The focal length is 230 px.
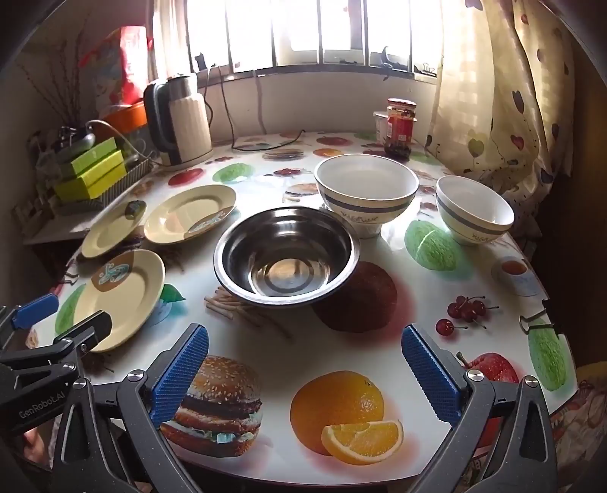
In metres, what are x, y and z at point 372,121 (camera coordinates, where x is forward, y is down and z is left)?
(0.616, -0.426, -0.216)

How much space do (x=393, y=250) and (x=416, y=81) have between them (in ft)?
2.122

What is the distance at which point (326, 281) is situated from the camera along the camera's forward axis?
0.213 m

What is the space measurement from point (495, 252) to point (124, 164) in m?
0.836

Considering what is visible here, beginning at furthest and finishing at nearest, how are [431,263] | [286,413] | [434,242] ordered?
[434,242] → [431,263] → [286,413]

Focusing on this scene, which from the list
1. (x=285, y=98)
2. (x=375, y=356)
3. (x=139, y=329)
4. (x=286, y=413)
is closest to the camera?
(x=286, y=413)

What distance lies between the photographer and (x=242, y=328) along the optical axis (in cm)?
18.6

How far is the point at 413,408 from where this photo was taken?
0.126 m

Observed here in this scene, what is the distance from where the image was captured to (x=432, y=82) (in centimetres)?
49.4

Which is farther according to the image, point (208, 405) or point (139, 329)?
point (139, 329)

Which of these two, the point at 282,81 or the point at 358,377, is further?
the point at 282,81

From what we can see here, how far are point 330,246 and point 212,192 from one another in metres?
0.226

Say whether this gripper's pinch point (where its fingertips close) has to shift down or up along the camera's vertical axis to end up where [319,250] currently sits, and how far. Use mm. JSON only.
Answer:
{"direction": "up", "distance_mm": 44}

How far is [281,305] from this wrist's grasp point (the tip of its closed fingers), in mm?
33

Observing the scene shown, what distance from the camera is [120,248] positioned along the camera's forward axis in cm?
27.6

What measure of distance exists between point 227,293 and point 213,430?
0.128 meters

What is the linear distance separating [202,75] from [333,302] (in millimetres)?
789

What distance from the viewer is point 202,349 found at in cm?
9.7

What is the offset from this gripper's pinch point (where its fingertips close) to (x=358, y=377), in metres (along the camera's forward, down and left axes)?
(0.021, 0.050, -0.039)

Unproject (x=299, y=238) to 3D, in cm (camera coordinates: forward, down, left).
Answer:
(24.3, -2.0, 0.4)

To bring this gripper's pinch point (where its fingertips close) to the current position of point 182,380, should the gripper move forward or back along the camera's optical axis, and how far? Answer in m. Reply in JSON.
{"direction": "back", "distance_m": 0.054}

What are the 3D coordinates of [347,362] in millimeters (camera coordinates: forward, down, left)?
(160, 78, -33)

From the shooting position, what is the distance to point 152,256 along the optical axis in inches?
9.43

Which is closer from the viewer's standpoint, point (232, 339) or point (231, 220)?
point (232, 339)

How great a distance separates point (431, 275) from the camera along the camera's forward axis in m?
0.215

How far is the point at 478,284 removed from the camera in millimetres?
200

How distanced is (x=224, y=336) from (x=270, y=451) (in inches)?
3.97
